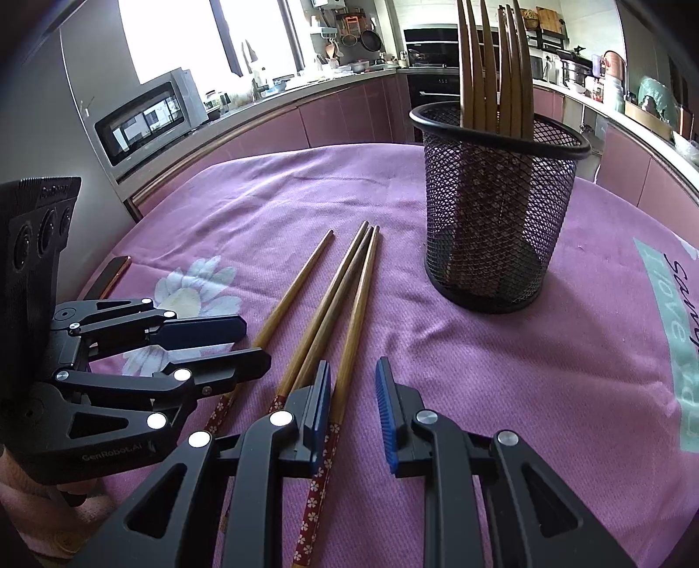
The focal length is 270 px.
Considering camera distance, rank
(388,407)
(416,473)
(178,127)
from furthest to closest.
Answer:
(178,127) → (388,407) → (416,473)

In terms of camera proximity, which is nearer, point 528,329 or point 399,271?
point 528,329

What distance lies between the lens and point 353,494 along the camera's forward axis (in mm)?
93

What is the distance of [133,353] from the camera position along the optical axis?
0.166 m

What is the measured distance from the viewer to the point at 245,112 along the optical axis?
0.627 meters

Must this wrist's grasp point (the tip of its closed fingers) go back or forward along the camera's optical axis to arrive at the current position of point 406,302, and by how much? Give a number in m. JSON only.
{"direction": "forward", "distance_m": 0.023}

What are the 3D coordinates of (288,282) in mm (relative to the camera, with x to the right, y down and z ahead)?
(-43, -14, 181)

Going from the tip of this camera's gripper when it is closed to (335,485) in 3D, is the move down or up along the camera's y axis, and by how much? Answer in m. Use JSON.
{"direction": "down", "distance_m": 0.042}

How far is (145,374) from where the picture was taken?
0.494 ft

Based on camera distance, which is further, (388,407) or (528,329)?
(528,329)

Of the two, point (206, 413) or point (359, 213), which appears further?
point (359, 213)

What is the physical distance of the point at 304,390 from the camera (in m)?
0.097

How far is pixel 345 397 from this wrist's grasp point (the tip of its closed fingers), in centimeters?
1.2

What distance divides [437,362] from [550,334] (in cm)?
6.9

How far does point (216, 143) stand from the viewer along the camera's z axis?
1.903 ft

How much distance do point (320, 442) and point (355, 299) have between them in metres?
0.094

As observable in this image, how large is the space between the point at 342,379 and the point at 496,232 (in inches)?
3.88

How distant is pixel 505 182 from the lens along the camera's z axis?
83 mm

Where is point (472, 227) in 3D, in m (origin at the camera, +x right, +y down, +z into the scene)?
(0.054, -0.034, 0.109)

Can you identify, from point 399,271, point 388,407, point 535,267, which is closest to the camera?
point 388,407

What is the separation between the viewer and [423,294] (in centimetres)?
15.3

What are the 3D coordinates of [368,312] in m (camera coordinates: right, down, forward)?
(0.010, 0.005, 0.153)

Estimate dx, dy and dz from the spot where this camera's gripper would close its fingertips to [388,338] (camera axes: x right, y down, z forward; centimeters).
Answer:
(1.8, -1.8, 1.0)

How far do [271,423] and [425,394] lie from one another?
7.2 centimetres

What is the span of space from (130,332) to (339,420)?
0.394 feet

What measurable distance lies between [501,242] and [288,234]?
169 mm

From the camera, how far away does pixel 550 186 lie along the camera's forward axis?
7.9cm
